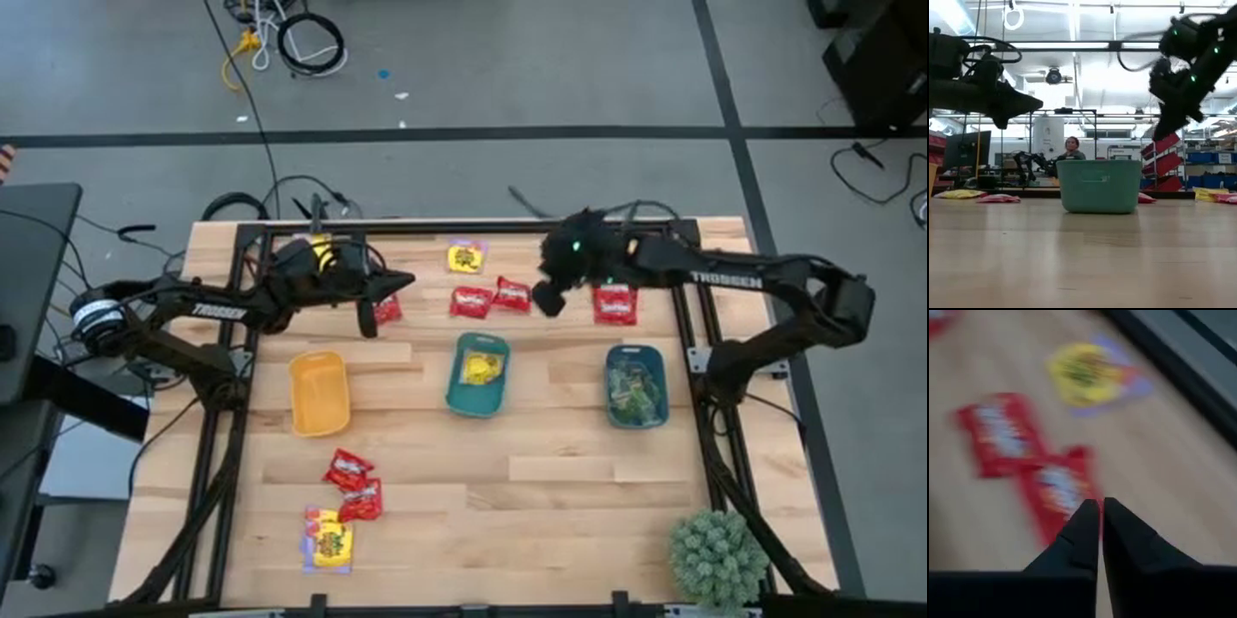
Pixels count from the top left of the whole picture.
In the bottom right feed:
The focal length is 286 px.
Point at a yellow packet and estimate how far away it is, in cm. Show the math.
Position in the image: (1088, 370)
Edge pixels: (1055, 387), (1112, 362)
Span in the image = sqrt((1112 - 1055)^2 + (387 - 362)^2) = 62 px
True span: about 6.2 cm
Depth = focal length * true span / span in the image = 286 * 6.2 / 62 = 28.6 cm
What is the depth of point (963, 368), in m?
0.289
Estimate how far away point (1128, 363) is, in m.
0.290
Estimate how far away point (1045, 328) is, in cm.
31.0
